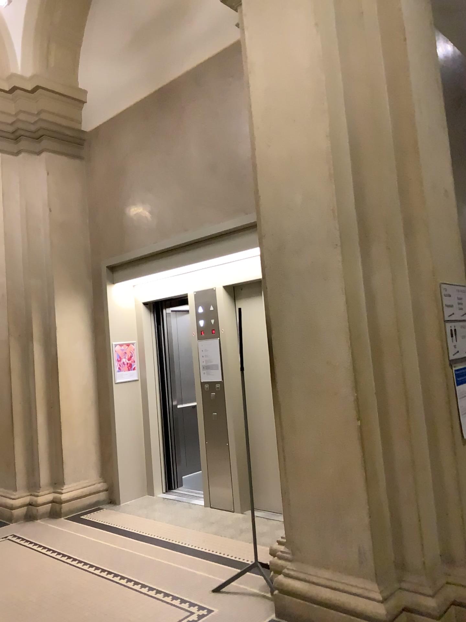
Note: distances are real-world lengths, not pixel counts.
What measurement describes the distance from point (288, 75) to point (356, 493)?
2385 millimetres

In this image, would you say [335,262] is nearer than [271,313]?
Yes

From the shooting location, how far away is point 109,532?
4605 millimetres

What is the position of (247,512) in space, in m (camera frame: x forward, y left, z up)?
(4.84, -0.15, -1.95)

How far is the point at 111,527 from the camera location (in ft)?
15.6

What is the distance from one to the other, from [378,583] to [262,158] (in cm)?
245

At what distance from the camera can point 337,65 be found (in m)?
2.96

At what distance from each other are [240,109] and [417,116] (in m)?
1.84

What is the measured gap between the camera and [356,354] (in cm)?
280

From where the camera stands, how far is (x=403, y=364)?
284cm

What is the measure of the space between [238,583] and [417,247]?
8.01 ft

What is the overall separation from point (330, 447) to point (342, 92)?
201cm

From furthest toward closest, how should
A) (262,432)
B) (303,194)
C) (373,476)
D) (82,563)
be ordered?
(262,432)
(82,563)
(303,194)
(373,476)

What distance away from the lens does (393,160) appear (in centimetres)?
294

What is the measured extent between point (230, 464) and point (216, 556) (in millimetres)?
1075

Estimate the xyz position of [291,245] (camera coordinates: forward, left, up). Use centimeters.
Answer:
(302, -35, 34)

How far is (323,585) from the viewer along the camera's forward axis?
9.10 feet

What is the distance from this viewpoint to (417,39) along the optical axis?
120 inches

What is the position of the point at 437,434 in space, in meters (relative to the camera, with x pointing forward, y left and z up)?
(2.85, -1.13, -0.72)

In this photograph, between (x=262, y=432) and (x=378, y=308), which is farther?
(x=262, y=432)

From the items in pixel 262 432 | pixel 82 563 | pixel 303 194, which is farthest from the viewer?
pixel 262 432

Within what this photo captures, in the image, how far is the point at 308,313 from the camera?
2941 mm

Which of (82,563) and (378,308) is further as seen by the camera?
(82,563)
